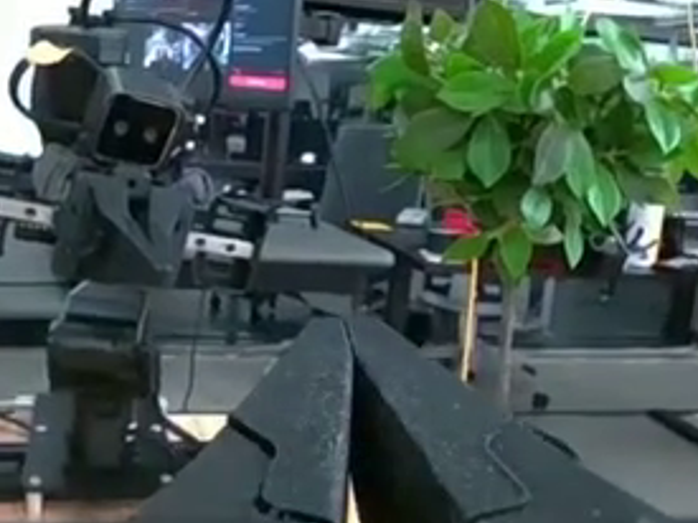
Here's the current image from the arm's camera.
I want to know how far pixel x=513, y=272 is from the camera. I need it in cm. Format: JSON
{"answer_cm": 55.2}
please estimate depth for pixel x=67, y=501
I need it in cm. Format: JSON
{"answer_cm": 67.4}
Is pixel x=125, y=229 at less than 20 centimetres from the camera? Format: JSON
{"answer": false}
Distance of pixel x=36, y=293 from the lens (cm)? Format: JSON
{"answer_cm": 105.3}
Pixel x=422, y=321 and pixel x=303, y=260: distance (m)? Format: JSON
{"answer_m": 2.473}
